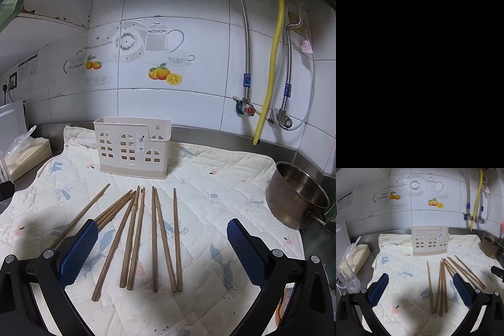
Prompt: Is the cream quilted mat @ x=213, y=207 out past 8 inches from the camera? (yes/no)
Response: yes

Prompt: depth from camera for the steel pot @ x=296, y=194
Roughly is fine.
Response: ~10 inches

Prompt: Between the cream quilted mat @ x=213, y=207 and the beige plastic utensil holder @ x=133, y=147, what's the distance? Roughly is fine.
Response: ~9 inches

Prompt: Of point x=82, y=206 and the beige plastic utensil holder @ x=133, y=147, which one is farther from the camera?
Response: the beige plastic utensil holder @ x=133, y=147

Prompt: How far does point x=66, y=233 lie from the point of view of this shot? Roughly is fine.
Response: ~9 inches

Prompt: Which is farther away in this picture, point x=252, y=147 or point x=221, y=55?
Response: point x=252, y=147

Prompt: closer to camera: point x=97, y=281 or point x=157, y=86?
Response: point x=97, y=281

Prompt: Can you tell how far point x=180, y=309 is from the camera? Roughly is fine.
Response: ~6 inches

